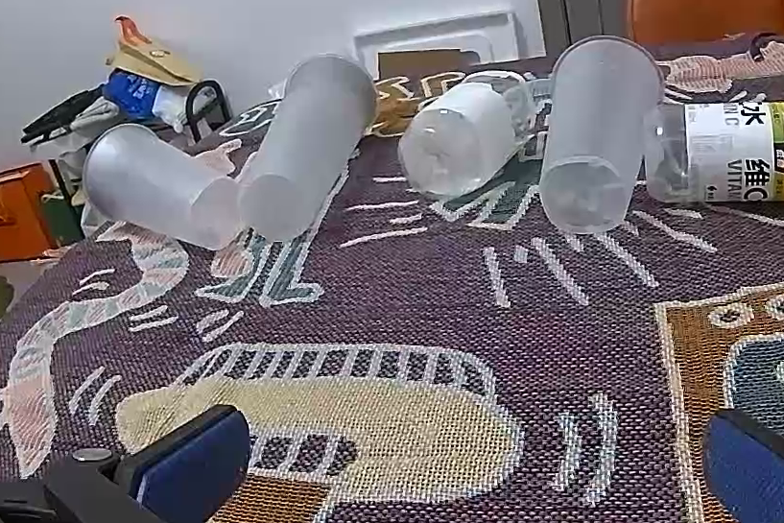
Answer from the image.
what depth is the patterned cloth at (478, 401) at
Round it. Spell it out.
thirty-two centimetres
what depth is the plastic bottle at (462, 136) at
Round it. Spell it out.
forty-eight centimetres
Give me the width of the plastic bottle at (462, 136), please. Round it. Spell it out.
seven centimetres
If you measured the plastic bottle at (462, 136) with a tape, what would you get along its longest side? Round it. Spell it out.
eleven centimetres
